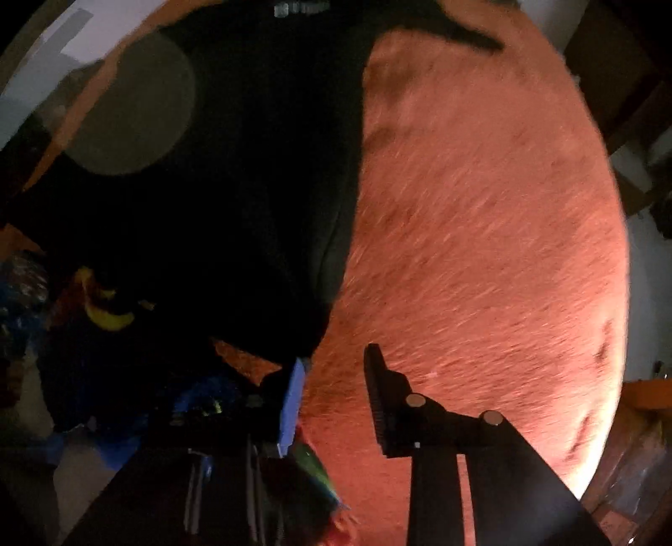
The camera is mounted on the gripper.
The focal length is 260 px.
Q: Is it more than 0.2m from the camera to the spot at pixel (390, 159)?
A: No
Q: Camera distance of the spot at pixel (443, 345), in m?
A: Close to 0.145m.
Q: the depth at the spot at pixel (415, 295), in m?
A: Close to 0.149m.
